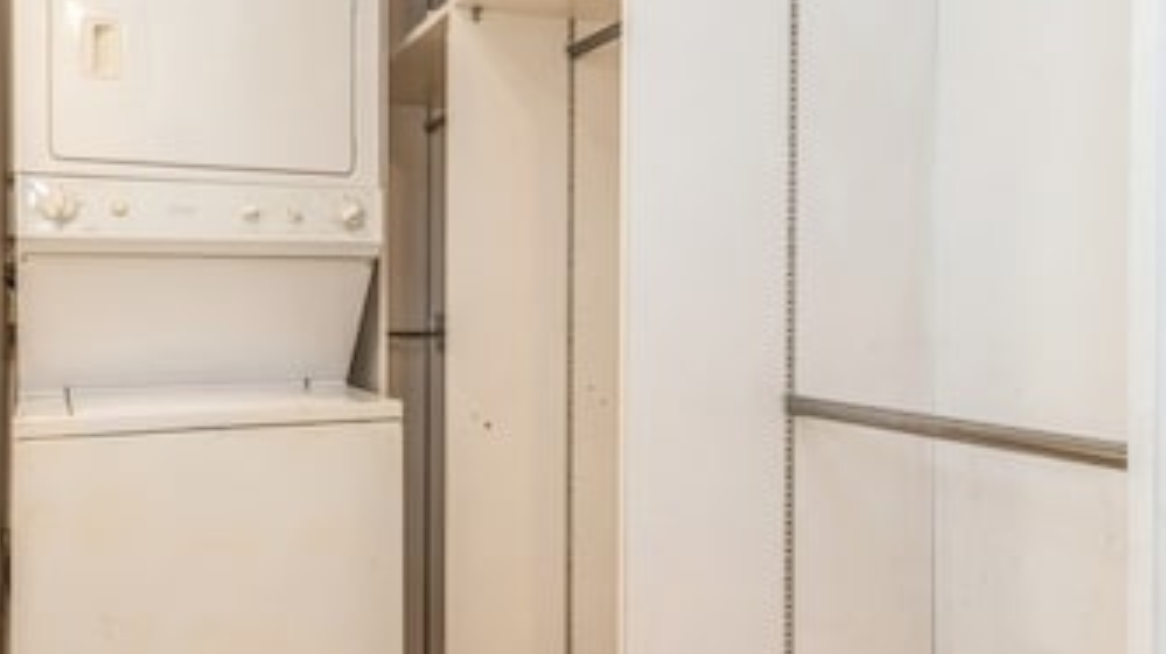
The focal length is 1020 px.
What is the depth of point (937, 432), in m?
1.153
